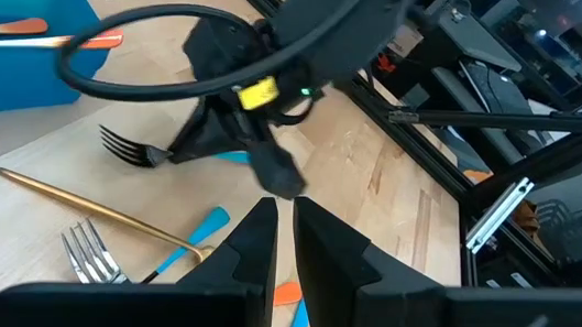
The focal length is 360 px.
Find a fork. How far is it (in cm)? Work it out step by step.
Position in the image: (90, 259)
Opposite edges: (74, 272), (107, 250)
Size in pixels = √((107 - 74)² + (272 - 250)²) = 40 px
True size ≈ 2.6 cm
Depth = focal length × true size / size in pixels = 360 × 2.6 / 40 = 23.4 cm
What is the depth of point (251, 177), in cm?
38.4
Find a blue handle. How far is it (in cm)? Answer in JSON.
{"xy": [216, 221], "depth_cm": 32.0}
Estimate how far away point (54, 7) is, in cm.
32.6
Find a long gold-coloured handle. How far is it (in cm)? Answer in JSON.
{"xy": [40, 187], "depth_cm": 25.3}
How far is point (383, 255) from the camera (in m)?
0.069
